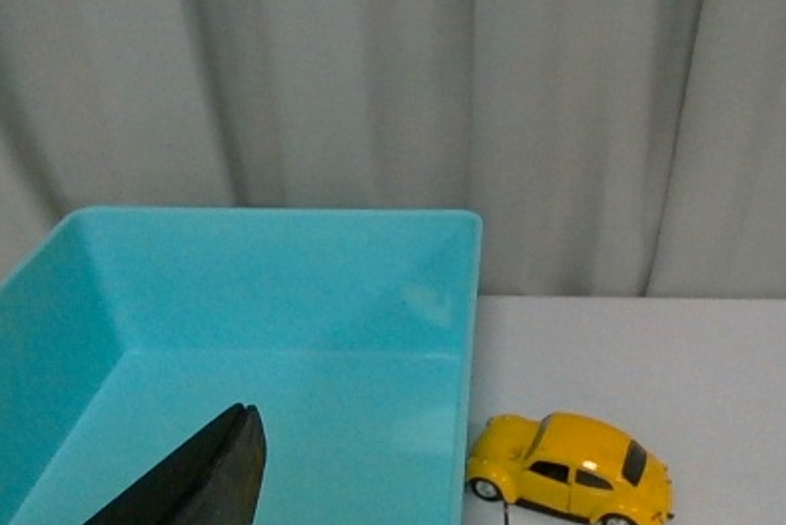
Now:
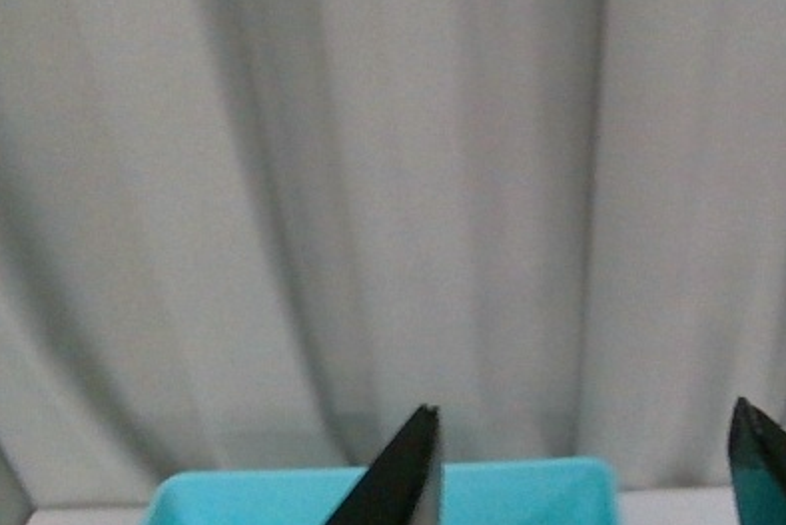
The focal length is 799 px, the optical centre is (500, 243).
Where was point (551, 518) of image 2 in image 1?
[426, 269]
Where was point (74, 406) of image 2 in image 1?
[2, 158]
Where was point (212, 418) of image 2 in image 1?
[128, 179]
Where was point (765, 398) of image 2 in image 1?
[637, 193]
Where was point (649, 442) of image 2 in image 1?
[532, 235]
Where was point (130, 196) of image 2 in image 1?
out of view
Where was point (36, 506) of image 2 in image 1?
out of view
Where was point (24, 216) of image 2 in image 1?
out of view
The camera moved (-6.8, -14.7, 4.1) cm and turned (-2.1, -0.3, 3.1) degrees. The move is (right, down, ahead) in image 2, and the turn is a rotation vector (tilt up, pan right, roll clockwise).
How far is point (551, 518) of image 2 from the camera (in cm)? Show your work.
In image 1: (426, 269)
Lens distortion: small
Corrected for the turn = (426, 269) rotated by (2.1, 0.3, -3.1) degrees = (431, 244)
Shift in y = 244 - 518 = -274 px
Pixels from centre = 244 - 243 = 1 px
Depth = (focal length × move down - pixels from centre × move ahead) / shift = (799 × (-14.7) - 1 × 4.1) / (-274) = (-11745.3 - 4.1) / (-274) = -11749.4 / (-274) = 42.9 cm
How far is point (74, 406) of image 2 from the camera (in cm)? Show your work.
In image 1: (2, 158)
Lens distortion: small
Corrected for the turn = (2, 158) rotated by (2.1, 0.3, -3.1) degrees = (1, 156)
Shift in y = 156 - 406 = -250 px
Pixels from centre = 156 - 243 = -87 px
Depth = (focal length × move down - pixels from centre × move ahead) / shift = (799 × (-14.7) - (-87) × 4.1) / (-250) = (-11745.3 - (-356.7)) / (-250) = -11388.6 / (-250) = 45.6 cm
